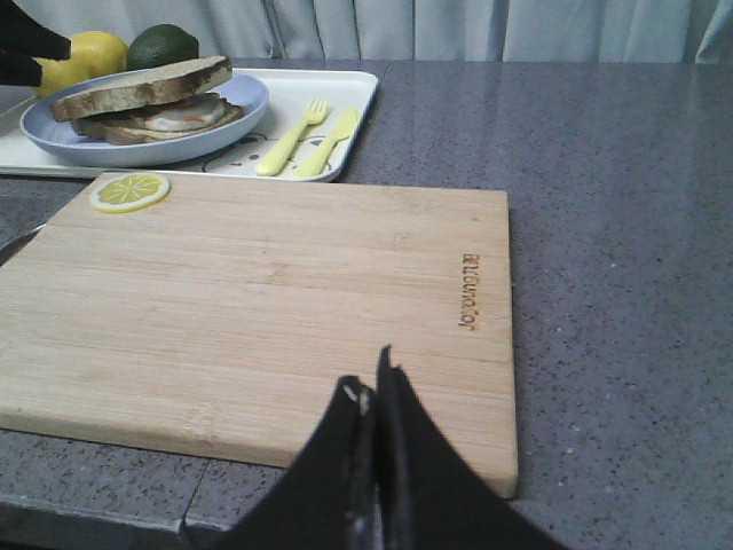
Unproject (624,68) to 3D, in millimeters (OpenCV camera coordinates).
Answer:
(311, -230, 676)

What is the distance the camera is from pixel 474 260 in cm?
35.3

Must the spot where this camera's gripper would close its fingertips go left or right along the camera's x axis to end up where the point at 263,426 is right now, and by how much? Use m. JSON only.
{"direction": "left", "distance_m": 0.049}

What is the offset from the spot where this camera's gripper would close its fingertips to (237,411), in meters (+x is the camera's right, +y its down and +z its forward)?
(-0.062, 0.039, 0.152)

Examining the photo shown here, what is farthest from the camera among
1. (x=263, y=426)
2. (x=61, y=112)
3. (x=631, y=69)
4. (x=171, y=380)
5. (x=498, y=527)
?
(x=631, y=69)

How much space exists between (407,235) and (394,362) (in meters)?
0.12

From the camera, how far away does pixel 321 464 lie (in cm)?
8.0

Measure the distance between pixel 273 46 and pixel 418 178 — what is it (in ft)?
1.27

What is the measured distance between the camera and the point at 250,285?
34.3cm

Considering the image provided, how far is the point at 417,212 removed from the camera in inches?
15.81

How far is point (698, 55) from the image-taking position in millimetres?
679

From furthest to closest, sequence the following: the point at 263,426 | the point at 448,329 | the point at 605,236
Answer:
the point at 605,236, the point at 448,329, the point at 263,426

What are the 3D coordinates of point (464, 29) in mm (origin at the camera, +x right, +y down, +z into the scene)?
(127, -290, 707)

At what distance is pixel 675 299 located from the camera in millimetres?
343

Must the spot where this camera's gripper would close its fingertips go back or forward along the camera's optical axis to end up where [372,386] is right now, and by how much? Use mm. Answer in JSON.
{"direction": "forward", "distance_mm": 142}

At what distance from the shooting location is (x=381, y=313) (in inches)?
12.52

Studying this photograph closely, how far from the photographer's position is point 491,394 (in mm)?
270

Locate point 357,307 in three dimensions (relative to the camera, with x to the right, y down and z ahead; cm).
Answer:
(-0.3, 2.6, 32.2)

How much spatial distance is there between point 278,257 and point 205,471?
0.14m

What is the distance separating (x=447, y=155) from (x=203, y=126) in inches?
8.58

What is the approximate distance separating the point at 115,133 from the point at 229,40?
34.7cm

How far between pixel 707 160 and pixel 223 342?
428mm

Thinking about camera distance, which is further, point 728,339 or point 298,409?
point 728,339

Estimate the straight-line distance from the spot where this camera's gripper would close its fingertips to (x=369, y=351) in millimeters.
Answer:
179

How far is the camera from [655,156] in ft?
1.61

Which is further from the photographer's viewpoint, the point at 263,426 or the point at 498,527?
the point at 263,426

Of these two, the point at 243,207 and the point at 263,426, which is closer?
the point at 263,426
